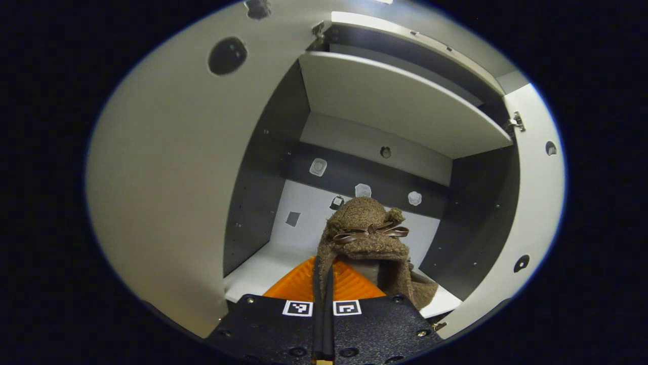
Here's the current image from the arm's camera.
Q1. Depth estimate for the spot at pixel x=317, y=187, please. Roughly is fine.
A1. Approx. 411 millimeters.

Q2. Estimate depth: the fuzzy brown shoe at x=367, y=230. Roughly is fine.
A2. Approx. 129 millimeters.

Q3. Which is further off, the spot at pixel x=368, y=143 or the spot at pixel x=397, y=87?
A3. The spot at pixel x=368, y=143.

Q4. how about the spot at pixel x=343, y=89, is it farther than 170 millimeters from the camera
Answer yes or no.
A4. Yes.

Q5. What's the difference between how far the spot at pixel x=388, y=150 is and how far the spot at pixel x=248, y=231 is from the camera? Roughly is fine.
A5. Approx. 153 millimeters.

